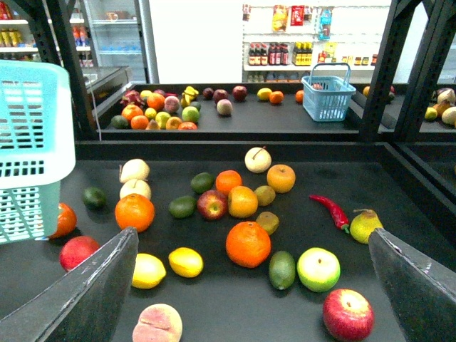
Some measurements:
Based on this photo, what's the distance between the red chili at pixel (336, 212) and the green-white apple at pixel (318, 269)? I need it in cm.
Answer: 23.9 centimeters
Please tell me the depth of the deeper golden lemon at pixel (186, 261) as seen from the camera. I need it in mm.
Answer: 584 millimeters
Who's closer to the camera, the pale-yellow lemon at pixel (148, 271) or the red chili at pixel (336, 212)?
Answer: the pale-yellow lemon
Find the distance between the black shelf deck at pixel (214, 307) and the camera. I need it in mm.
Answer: 541 millimeters
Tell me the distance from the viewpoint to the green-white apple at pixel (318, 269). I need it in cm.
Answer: 53.9 centimeters
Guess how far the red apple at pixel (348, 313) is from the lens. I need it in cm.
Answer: 45.1 centimeters
